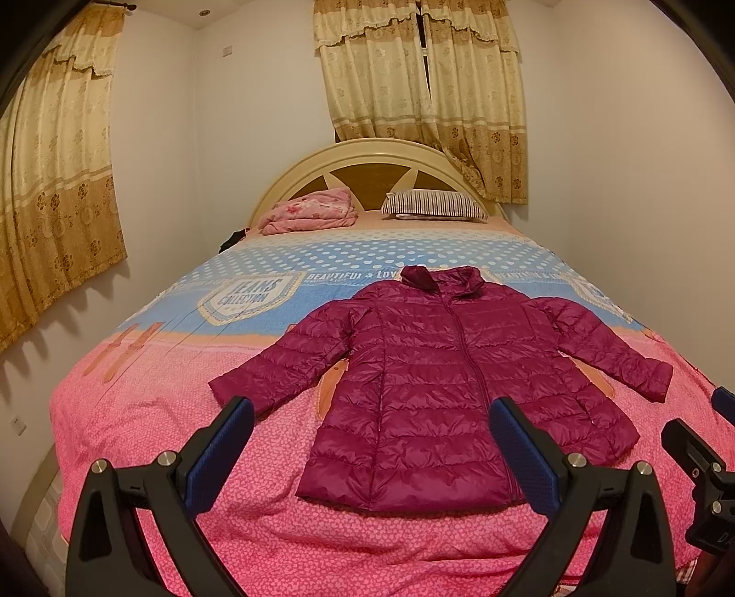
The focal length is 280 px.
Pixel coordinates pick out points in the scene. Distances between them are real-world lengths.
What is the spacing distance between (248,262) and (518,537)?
120.4 centimetres

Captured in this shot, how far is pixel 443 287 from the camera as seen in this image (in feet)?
2.392

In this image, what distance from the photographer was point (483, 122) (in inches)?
58.49

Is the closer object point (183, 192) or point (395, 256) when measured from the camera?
point (395, 256)

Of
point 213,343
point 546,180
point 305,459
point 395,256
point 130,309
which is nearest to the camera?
point 305,459

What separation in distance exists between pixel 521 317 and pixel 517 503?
0.402 meters

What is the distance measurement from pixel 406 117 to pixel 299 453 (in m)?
2.024

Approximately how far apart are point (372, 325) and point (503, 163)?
70.47 inches

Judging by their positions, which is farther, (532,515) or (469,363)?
(469,363)

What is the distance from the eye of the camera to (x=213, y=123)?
1670mm

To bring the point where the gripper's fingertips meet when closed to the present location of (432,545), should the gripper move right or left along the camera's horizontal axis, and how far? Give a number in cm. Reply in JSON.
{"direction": "right", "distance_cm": 7.0}

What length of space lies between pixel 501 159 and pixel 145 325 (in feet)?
7.123

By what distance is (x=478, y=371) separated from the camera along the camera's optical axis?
428 millimetres

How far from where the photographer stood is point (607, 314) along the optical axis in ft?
1.939

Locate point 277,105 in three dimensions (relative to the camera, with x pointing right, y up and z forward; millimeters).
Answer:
(-692, 1607, 1615)

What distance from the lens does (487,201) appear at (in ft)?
5.808

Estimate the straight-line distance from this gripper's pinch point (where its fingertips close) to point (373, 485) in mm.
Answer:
213

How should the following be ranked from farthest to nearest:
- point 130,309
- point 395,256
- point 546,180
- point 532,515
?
point 546,180, point 130,309, point 395,256, point 532,515

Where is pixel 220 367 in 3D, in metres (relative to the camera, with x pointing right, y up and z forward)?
(-0.290, -0.098, 0.493)

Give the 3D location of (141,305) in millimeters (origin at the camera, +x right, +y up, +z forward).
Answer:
(-1526, 84, 1447)

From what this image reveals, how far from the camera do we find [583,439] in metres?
0.278

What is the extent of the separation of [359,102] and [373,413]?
202.0 centimetres

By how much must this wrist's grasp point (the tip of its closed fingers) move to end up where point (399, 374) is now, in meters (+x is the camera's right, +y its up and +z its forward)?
(0.047, -0.053, 0.302)

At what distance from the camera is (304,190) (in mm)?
1880

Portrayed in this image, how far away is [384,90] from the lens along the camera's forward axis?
4.942 feet

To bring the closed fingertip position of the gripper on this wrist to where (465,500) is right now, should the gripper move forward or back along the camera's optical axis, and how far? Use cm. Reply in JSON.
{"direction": "forward", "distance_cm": 11.8}

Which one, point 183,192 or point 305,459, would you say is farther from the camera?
point 183,192
